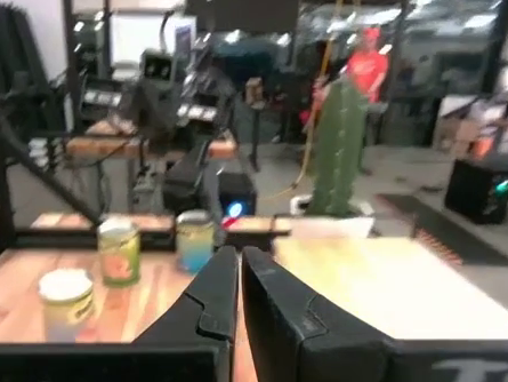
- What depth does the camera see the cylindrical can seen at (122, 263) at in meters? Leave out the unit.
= 0.527
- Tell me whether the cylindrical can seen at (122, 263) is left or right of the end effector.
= left
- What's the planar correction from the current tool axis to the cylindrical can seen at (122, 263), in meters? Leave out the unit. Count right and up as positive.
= -0.135, -0.206
